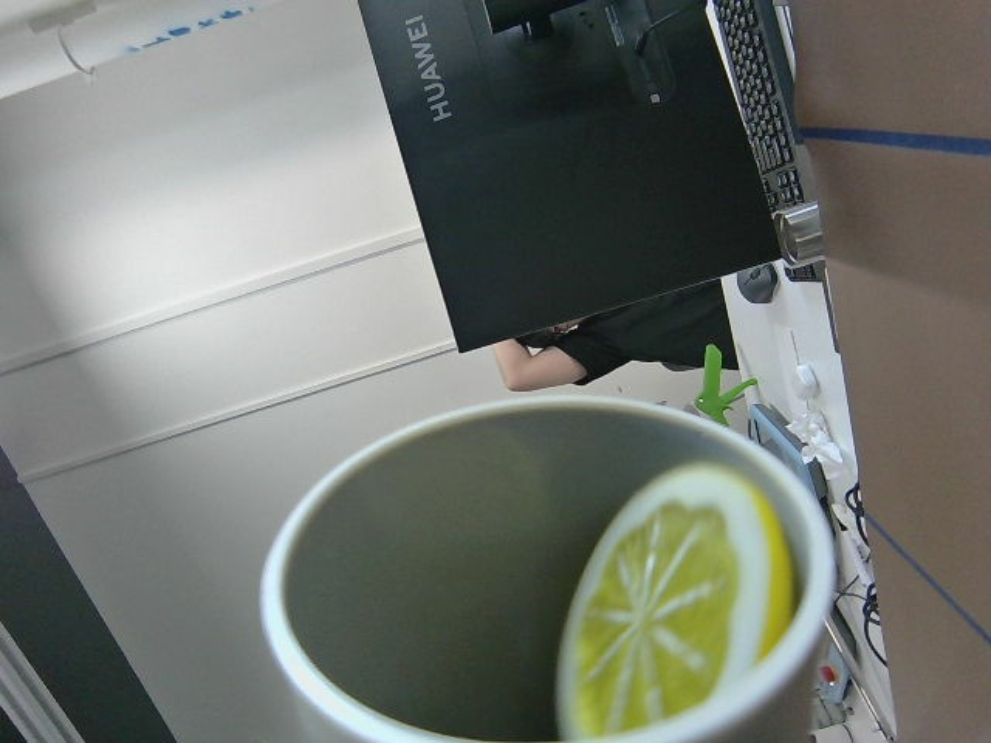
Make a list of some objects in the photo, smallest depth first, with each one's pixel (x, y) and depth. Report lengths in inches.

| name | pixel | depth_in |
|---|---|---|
| lemon slice | [689, 584] | 4.4 |
| silver metal cylinder | [798, 228] | 26.2 |
| black Huawei monitor | [565, 160] | 26.4 |
| black keyboard | [761, 73] | 34.2 |
| white crumpled tissue | [810, 427] | 43.0 |
| black computer mouse | [757, 284] | 43.3 |
| green spray trigger | [709, 401] | 53.9 |

